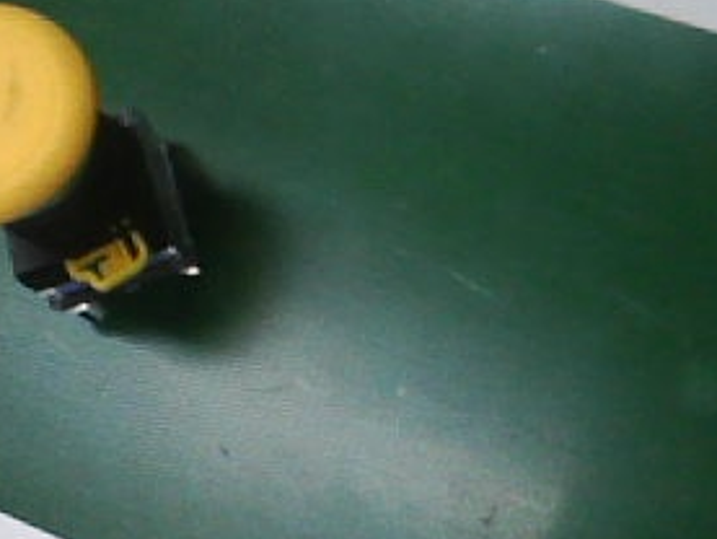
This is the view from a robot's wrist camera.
(1) Is point <594, 138> less than 600 millimetres out from the lens?
Solution: yes
(2) Is point <16, 389> less than 480 millimetres out from the lens?
Solution: yes
(3) Is point <332, 177> less than 400 millimetres out from the lens?
Solution: yes
(4) Is point <415, 338> less than 600 millimetres out from the lens?
Solution: yes
(5) Is point <112, 42> less than 200 millimetres out from the lens?
Solution: no
(6) Is point <9, 208> less than 79 millimetres out from the lens?
Solution: no
(7) Give the 3D distance separating point <594, 138> and point <332, 177>. (Unit: mm)
Solution: 55 millimetres
